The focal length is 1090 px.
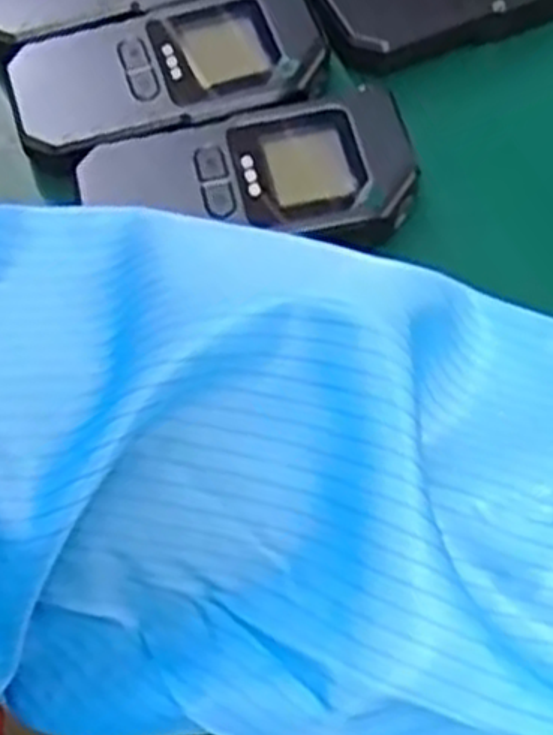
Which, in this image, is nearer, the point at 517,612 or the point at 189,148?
the point at 517,612

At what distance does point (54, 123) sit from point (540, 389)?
193mm

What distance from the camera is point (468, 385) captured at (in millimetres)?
297

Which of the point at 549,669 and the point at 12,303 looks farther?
the point at 12,303

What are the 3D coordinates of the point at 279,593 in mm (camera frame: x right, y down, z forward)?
(1, 57, 277)

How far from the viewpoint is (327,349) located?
27.8cm

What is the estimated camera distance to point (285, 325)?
27.8 centimetres

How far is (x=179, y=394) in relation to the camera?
0.276 metres

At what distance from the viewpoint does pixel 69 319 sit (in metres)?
0.301

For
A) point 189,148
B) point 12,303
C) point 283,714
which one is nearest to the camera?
point 283,714

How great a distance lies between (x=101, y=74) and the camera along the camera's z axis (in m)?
0.389

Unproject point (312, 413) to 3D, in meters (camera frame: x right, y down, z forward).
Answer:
(0.009, 0.012, 0.278)

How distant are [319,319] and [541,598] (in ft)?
0.293

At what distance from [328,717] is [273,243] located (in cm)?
13.2

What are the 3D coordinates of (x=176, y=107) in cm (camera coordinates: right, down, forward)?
(-3.6, -9.4, 38.9)

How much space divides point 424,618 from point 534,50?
9.72 inches

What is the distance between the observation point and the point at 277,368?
0.278 metres

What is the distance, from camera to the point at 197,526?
0.940 feet

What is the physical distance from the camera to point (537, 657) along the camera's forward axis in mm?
278

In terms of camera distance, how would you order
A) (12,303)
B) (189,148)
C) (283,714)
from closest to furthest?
(283,714), (12,303), (189,148)

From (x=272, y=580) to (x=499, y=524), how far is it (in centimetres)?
6.0
